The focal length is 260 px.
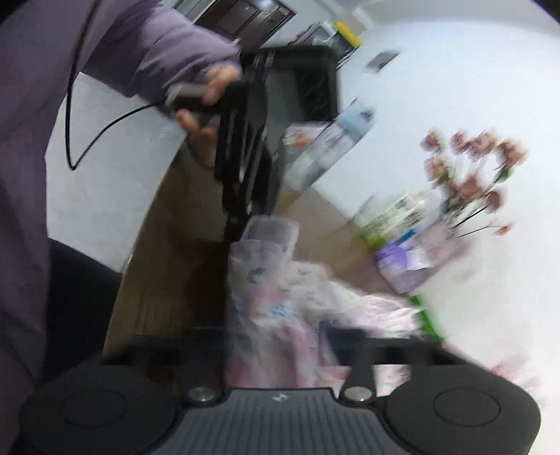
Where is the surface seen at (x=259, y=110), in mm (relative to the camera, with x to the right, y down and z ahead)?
(-14, -81, 171)

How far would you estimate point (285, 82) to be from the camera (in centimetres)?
18.8

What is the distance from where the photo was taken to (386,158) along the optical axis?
127.4 cm

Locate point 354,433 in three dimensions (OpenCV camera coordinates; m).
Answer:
(0.015, 0.041, 0.041)

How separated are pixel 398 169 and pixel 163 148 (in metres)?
1.507

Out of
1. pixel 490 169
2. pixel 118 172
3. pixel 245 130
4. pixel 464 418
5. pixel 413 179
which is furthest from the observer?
pixel 118 172

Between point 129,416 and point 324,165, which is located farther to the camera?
point 324,165

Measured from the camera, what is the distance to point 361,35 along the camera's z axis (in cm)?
228.7

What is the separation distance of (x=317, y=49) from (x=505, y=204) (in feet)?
2.926

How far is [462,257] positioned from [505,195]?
0.285 metres

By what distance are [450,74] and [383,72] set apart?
63.8cm

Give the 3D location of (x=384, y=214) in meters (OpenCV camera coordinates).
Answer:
(0.317, -0.044, 0.771)

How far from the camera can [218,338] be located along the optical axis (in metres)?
0.083

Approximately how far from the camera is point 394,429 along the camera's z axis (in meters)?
0.040

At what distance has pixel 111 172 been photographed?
1208mm

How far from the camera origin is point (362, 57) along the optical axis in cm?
203.0

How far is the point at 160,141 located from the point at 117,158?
0.508 metres

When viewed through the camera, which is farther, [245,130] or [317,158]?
[317,158]

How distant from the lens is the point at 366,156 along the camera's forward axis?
1417mm

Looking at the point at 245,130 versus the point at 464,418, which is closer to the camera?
the point at 464,418

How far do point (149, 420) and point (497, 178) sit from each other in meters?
0.884

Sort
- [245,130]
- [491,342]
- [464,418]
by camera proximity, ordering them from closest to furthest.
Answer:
[464,418]
[245,130]
[491,342]

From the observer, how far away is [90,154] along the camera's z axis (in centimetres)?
117.8
